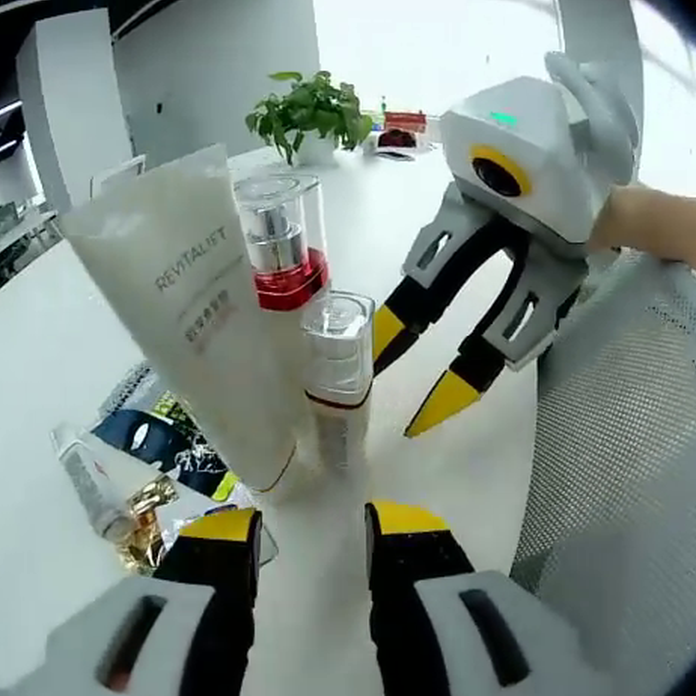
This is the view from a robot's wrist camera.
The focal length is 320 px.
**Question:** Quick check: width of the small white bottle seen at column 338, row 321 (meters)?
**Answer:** That'd be about 0.03 meters.

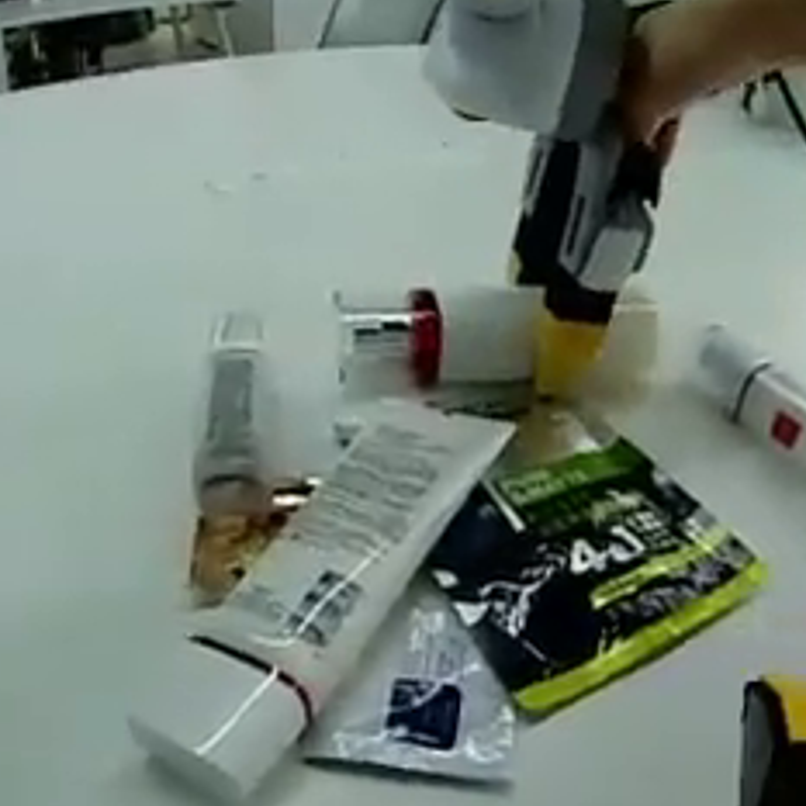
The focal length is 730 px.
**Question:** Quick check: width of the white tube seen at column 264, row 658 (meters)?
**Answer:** That'd be about 0.04 meters.

